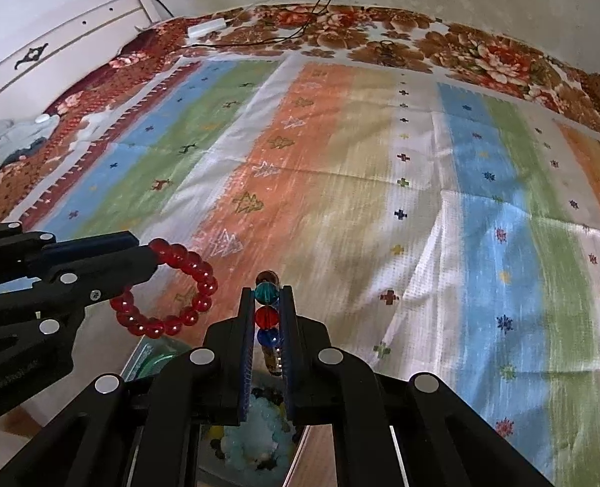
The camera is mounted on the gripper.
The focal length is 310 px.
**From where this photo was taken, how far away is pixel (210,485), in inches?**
7.4 inches

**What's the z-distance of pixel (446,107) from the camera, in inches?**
20.7 inches

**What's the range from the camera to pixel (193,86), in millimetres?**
623 millimetres

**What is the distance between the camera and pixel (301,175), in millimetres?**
416 millimetres

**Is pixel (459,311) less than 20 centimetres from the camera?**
No

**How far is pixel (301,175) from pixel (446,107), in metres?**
0.365 metres

